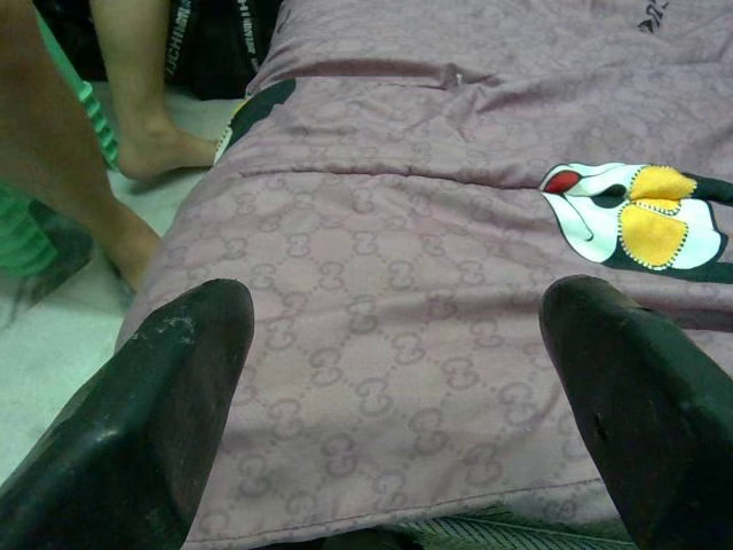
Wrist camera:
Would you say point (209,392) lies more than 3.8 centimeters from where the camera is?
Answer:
Yep.
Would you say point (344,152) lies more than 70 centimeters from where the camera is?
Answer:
Nope.
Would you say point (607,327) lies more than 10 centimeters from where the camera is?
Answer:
Nope.
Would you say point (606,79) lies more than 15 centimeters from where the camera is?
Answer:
Yep.
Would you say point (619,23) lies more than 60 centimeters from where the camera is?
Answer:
Nope.
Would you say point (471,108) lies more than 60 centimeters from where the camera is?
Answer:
Nope.
